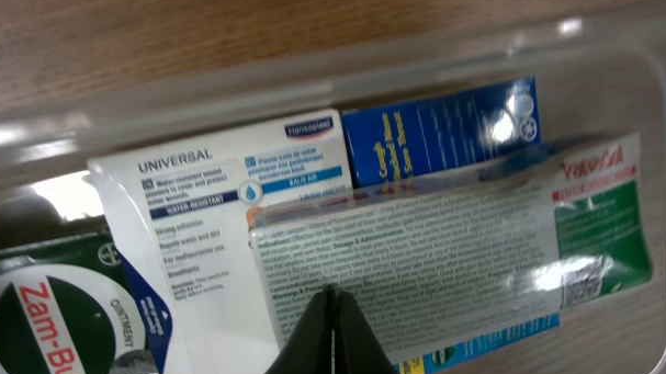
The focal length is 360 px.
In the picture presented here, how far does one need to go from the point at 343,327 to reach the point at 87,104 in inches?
5.30

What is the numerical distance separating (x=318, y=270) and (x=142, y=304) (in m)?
0.056

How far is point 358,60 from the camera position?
15.6 centimetres

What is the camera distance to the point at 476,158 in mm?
125

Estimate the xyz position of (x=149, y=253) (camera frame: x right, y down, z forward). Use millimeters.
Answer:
(-55, 20, 106)

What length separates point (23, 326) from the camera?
10.9cm

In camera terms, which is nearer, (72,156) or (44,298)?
(44,298)

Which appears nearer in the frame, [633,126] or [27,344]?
[27,344]

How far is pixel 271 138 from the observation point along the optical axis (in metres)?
0.108

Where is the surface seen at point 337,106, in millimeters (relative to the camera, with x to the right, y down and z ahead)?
(2, -36, 158)

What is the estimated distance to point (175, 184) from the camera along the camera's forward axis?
10.5 cm

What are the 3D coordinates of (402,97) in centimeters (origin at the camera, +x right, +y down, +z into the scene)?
(3.2, -4.1, 16.2)

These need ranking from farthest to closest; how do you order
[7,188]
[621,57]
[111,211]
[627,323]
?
1. [627,323]
2. [621,57]
3. [7,188]
4. [111,211]

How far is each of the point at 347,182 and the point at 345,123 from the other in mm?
19

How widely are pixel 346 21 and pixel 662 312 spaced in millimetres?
246

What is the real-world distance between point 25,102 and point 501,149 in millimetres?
180

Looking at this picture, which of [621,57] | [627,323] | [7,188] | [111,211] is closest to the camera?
[111,211]

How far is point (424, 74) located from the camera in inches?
6.40

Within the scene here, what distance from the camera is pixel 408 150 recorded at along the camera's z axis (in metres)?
0.117

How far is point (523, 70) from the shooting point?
0.171 meters

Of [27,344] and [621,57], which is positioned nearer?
[27,344]

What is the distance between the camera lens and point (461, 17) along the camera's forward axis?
16.1cm

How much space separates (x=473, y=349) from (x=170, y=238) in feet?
0.332
